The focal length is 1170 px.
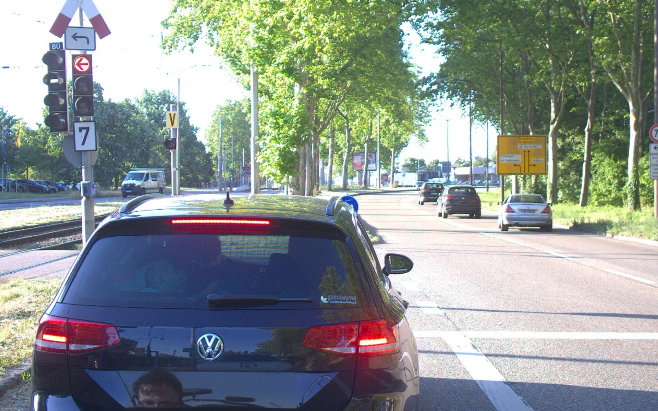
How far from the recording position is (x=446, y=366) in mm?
9837

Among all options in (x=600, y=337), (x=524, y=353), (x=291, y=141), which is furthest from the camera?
(x=291, y=141)

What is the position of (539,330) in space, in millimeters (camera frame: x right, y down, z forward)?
(2227, 1345, 12316)

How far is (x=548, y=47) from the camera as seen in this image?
7593 cm

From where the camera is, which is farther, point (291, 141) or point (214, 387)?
point (291, 141)

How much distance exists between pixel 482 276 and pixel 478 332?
24.1ft

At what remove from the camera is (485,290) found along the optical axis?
16.7 m

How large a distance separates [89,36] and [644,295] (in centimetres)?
846

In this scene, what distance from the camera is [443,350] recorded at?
35.3ft

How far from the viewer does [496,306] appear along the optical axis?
579 inches

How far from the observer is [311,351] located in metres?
4.71

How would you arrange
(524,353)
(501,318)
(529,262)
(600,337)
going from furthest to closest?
(529,262), (501,318), (600,337), (524,353)

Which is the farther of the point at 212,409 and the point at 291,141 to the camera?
the point at 291,141

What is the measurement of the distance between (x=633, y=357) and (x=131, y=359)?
22.2 ft

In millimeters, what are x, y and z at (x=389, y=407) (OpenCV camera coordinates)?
(254, 837, 4807)

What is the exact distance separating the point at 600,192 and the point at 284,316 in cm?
7275

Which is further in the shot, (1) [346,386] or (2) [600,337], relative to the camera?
(2) [600,337]

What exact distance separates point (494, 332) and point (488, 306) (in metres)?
2.59

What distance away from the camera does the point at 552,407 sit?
26.7 feet

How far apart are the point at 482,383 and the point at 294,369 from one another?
183 inches

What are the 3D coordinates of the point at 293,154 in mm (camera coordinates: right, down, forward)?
(-1170, -1596, 40655)

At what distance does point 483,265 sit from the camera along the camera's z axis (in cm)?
2217

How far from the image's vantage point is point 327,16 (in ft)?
112
